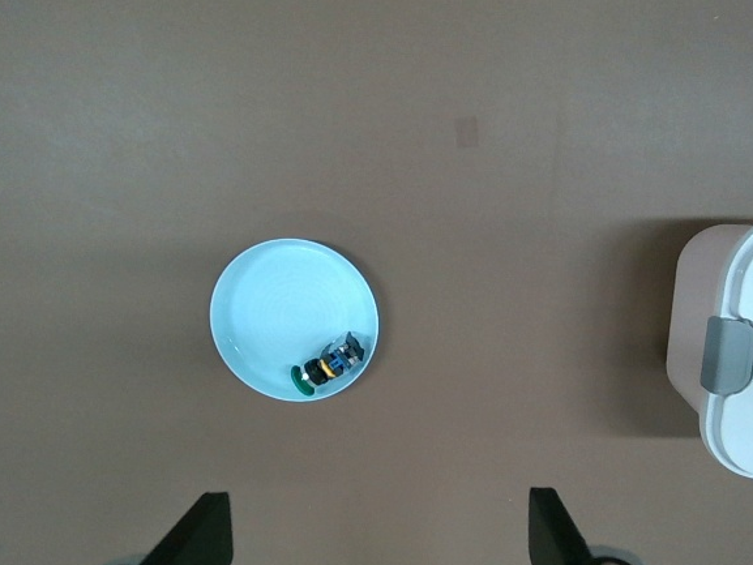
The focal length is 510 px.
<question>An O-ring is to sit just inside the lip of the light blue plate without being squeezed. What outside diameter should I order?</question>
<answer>about 17.3 centimetres</answer>
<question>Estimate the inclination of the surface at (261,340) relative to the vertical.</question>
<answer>about 88°</answer>
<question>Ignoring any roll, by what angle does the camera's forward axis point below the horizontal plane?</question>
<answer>about 78°</answer>
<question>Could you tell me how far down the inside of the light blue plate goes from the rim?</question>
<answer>about 1.5 centimetres</answer>
